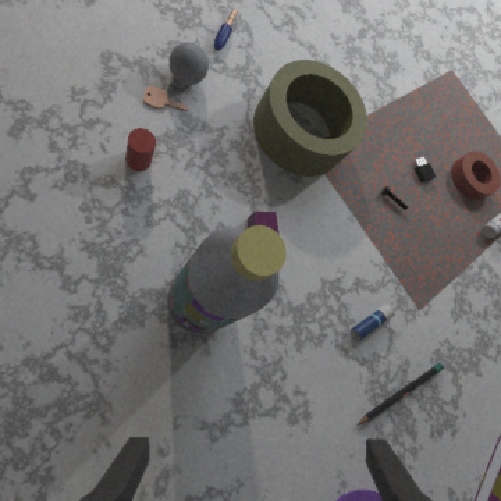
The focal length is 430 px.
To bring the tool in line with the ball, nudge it left.
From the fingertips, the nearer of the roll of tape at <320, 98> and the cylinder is the cylinder.
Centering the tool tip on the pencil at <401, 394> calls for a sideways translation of 14.1 centimeters to the right.
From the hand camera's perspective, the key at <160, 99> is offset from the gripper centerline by 19.7 centimeters up.
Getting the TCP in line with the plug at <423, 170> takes 19.9 centimeters to the right and 13.5 centimeters up.
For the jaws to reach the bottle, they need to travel 1.8 centimeters to the left, 4.5 centimeters up and 10.9 centimeters forward.
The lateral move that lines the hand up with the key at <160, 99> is 9.7 centimeters to the left.
